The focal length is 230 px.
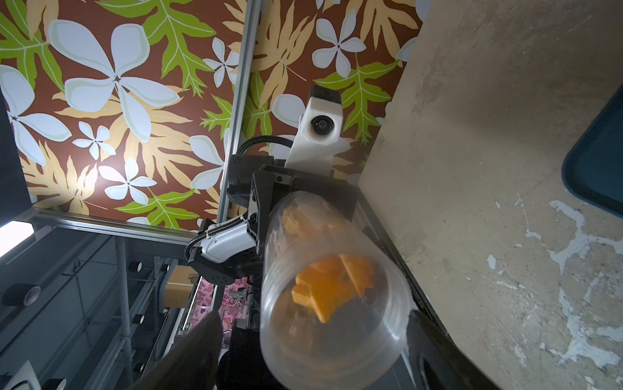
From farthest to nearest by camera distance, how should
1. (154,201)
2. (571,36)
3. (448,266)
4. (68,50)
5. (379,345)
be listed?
(154,201) > (68,50) > (448,266) > (571,36) > (379,345)

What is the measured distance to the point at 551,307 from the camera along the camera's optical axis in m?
0.242

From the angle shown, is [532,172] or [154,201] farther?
[154,201]

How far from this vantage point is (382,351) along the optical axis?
0.313 feet

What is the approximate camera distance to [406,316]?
0.092 metres

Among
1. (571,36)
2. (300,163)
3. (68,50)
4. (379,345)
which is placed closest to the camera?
(379,345)

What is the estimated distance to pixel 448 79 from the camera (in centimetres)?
44.5

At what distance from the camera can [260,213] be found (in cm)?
18.8

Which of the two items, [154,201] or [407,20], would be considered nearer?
[407,20]

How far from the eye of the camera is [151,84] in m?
0.576

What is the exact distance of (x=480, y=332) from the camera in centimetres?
30.7

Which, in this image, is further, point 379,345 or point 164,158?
point 164,158

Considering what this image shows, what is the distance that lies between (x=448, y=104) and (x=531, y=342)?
36.3 cm

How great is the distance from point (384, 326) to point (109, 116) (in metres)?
0.787

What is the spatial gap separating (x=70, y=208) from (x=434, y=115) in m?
1.024

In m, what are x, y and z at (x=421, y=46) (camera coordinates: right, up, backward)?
(0.267, 0.336, -0.546)

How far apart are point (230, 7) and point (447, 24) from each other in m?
0.486

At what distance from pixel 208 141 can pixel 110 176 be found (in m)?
0.302

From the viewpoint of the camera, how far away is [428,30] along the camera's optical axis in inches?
20.95

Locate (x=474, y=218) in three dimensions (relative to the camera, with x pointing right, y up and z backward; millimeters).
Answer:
(248, -33, -342)

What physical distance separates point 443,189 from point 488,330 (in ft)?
0.680

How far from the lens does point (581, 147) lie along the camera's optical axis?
0.234 metres

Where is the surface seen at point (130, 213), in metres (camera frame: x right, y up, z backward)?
(-0.575, -0.056, -0.723)
